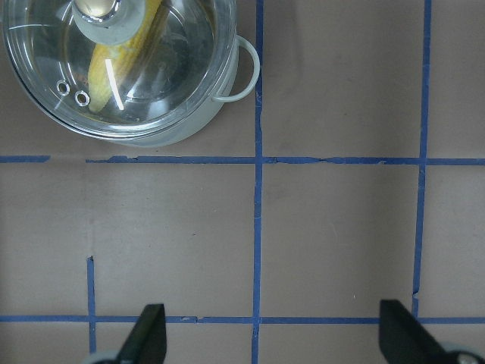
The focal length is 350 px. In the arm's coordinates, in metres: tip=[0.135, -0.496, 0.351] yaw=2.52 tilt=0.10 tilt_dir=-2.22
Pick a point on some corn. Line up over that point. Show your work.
Corn: pixel (102, 65)
Going straight down, the gripper lands at: (252, 218)
Error right in the image ~ -0.174 m
Error up in the image ~ 0.193 m
Image right, in the arm's axes = (cos(yaw), sin(yaw)) = (cos(2.52), sin(2.52)) = (-0.813, 0.582)
Image up, in the arm's axes = (-sin(yaw), cos(yaw)) = (-0.582, -0.813)
Move = error right * image right + error up * image up = -0.174 * (-0.813, 0.582) + 0.193 * (-0.582, -0.813) = (0.029, -0.258) m
Target = tip + move = (0.135, -0.496) + (0.029, -0.258) = (0.164, -0.754) m
Distance to move = sqrt(0.029**2 + (-0.258)**2) = 0.260 m
Lined up before the move (within 0.02 m)? 0.260 >= 0.02, so no
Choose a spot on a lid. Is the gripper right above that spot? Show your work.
Lid: pixel (175, 45)
Going straight down, the gripper lands at: (252, 218)
Error right in the image ~ -0.098 m
Error up in the image ~ 0.233 m
Image right, in the arm's axes = (cos(yaw), sin(yaw)) = (cos(2.52), sin(2.52)) = (-0.813, 0.582)
Image up, in the arm's axes = (-sin(yaw), cos(yaw)) = (-0.582, -0.813)
Move = error right * image right + error up * image up = -0.098 * (-0.813, 0.582) + 0.233 * (-0.582, -0.813) = (-0.056, -0.246) m
Target = tip + move = (0.135, -0.496) + (-0.056, -0.246) = (0.079, -0.742) m
Distance to move = sqrt((-0.056)**2 + (-0.246)**2) = 0.252 m
Lined up (within 0.02 m)? 0.252 >= 0.02, so no
